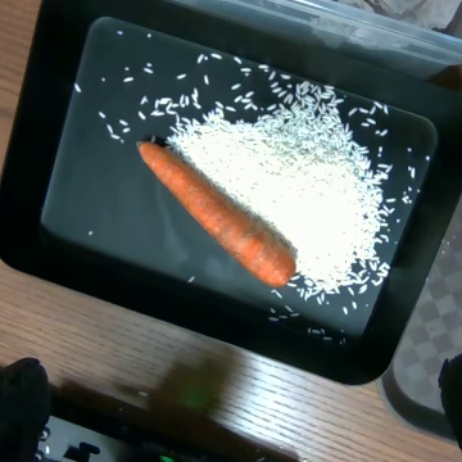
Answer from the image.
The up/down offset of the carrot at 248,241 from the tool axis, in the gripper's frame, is 5 centimetres down.
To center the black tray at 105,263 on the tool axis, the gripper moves 10 centimetres to the left and 8 centimetres down.
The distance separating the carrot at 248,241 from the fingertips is 17 centimetres.
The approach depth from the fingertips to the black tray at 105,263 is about 19 centimetres.
